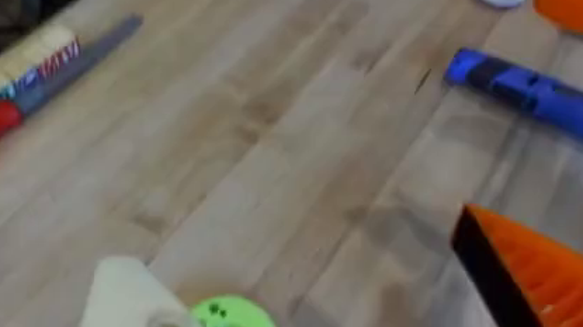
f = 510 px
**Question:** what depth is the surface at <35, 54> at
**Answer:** Approximately 55.7 centimetres.

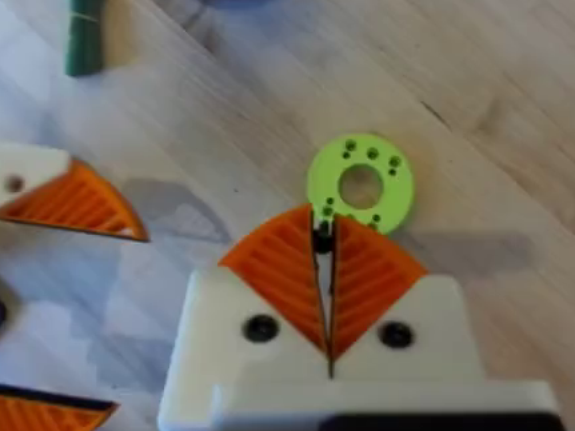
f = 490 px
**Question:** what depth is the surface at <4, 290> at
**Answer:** Approximately 44.7 centimetres.

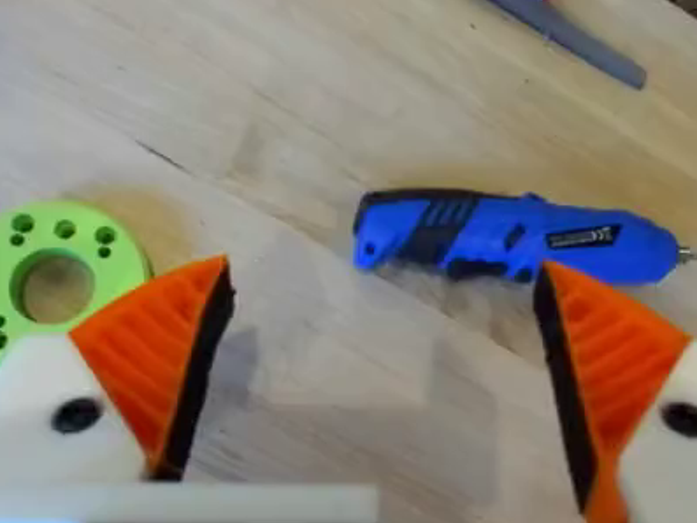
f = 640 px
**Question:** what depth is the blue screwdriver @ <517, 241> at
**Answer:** Approximately 34.8 centimetres.

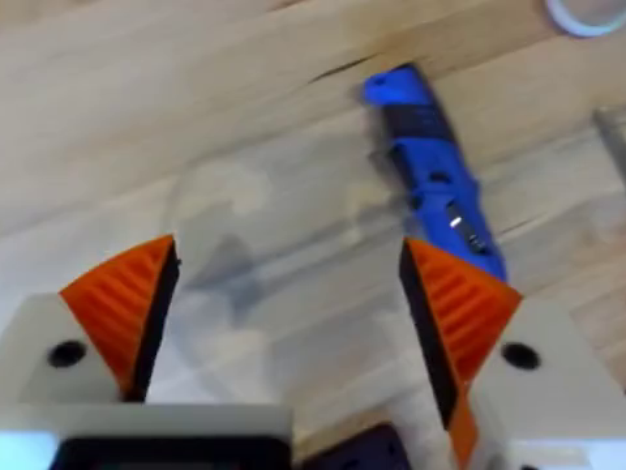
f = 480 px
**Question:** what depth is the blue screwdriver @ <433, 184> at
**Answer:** Approximately 36.2 centimetres.

